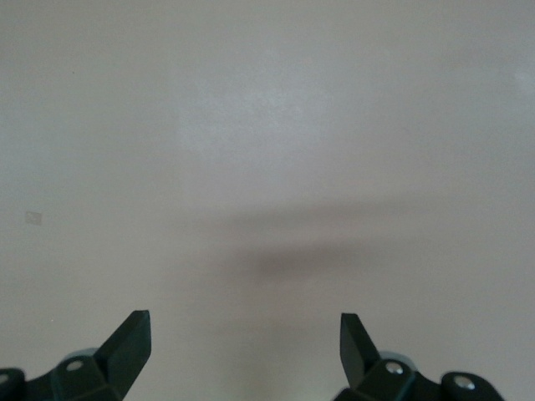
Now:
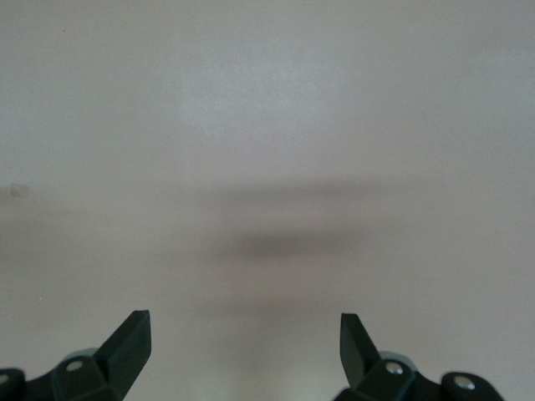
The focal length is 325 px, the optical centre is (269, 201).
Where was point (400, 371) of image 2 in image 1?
on the gripper
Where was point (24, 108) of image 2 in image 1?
[38, 142]
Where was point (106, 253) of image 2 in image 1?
[113, 274]
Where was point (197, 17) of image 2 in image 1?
[191, 54]
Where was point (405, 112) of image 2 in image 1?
[388, 129]
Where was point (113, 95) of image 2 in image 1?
[117, 127]
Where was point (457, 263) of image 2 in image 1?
[451, 271]
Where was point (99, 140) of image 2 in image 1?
[105, 168]
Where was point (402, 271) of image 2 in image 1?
[397, 281]
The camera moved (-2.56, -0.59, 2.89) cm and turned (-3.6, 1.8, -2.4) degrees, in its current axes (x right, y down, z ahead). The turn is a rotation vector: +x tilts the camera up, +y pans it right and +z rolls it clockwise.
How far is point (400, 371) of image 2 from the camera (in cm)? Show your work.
Same point in image 1: it moves with the camera, so can't triangulate
Depth ≈ 10.1 cm
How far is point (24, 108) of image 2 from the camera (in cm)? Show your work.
Same point in image 1: (38, 142)
Lens distortion: small
With the camera's turn undone = (38, 142) rotated by (3.6, -1.8, 2.4) degrees = (22, 109)
Parallax in x = 22 - 24 = -2 px, too small to triangulate
Depth ≈ 50.2 cm
